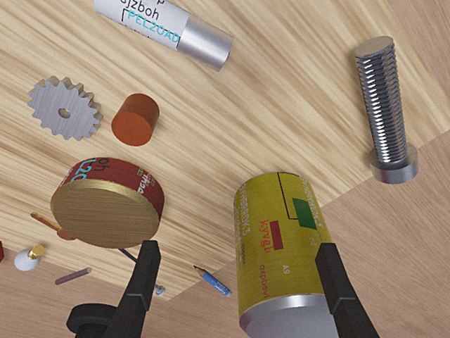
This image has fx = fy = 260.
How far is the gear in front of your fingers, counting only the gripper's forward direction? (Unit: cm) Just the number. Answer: 8.3
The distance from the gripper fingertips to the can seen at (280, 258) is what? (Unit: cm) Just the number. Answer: 4.2
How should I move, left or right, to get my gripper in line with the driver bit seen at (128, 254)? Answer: left
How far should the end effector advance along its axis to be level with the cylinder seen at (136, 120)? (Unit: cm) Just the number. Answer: 6.6
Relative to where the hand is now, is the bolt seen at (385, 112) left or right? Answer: right
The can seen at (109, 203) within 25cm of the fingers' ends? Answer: Yes.
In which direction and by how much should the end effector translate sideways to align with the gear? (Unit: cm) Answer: left: 10.9
